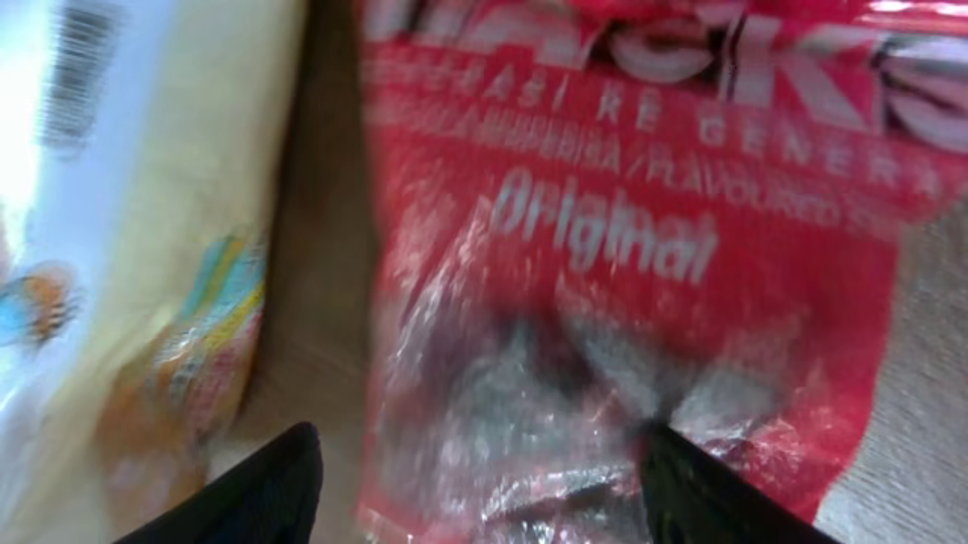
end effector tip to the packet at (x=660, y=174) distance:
6.0 cm
